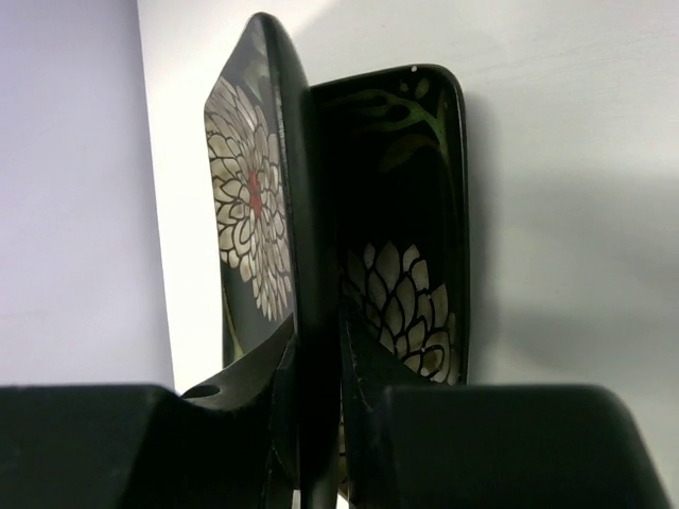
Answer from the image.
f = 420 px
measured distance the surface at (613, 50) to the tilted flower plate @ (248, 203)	15.1 cm.
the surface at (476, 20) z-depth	14.0 cm.
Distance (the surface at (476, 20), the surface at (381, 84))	3.8 cm.
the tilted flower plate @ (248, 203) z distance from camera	20.1 cm.
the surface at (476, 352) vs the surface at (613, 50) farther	The surface at (476, 352).
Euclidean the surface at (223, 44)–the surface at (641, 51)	26.6 cm.
